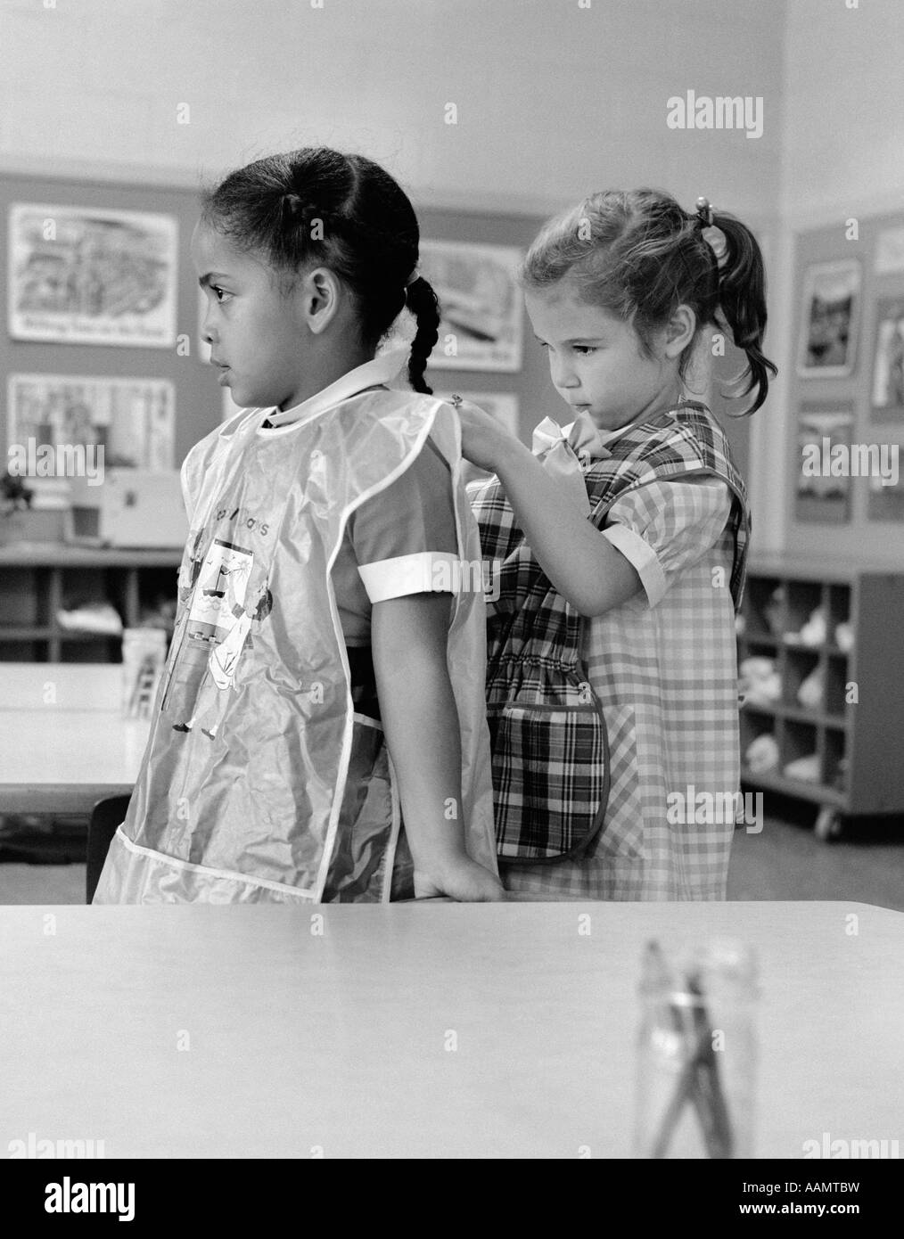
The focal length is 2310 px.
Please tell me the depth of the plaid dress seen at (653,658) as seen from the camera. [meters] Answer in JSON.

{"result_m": 2.270}

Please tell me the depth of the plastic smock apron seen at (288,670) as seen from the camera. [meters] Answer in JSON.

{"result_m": 2.073}

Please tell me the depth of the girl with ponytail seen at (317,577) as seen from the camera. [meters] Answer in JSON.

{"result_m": 2.077}

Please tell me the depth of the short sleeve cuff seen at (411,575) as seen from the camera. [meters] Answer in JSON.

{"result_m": 2.052}

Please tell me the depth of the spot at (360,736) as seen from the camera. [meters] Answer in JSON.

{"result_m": 2.091}

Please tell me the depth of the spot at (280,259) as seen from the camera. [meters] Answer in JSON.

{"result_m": 2.160}

